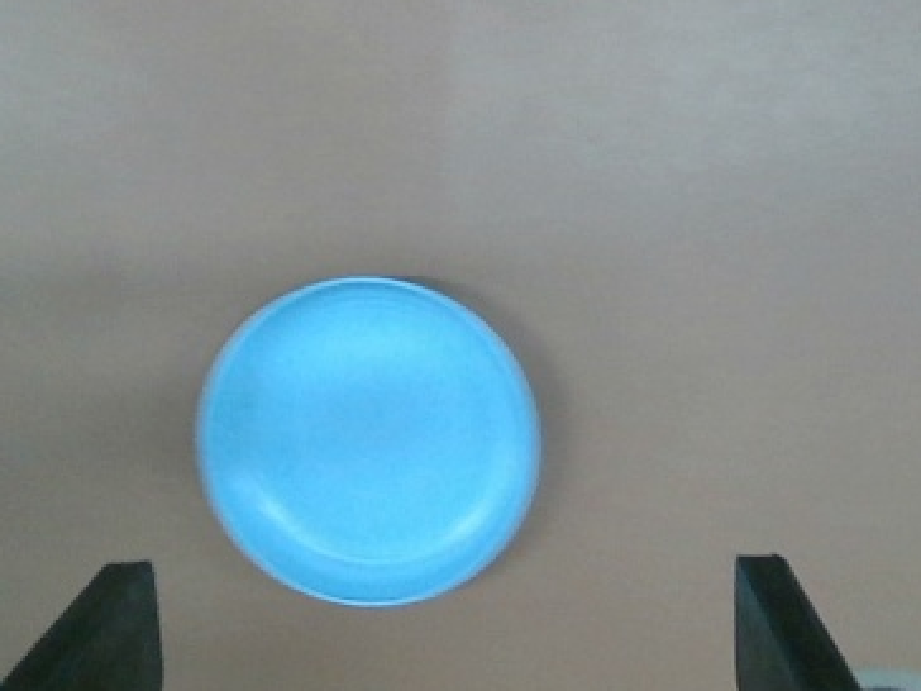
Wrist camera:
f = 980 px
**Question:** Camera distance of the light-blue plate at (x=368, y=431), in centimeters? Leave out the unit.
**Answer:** 58.9

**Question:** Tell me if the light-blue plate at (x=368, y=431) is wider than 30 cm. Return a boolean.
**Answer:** False

